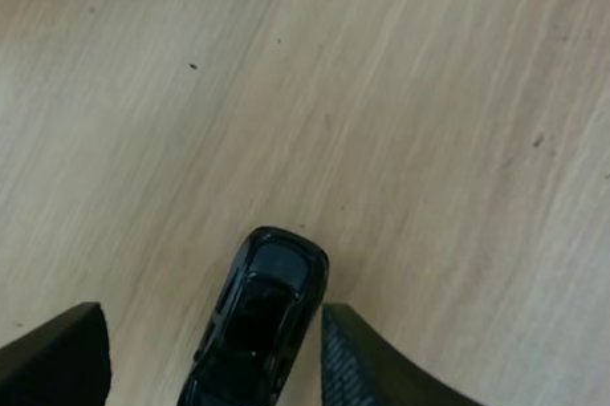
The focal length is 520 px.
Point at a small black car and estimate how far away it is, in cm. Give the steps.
Location: (249, 348)
Edge pixels: (209, 322), (294, 358)
Size in the image = √((294 - 209)² + (358 - 322)²) = 92 px
Actual size ≈ 2.7 cm
Depth = focal length · actual size / size in the image = 520 · 2.7 / 92 = 15.3 cm
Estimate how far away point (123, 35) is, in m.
0.18
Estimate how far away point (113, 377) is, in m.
0.17
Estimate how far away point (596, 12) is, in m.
0.16
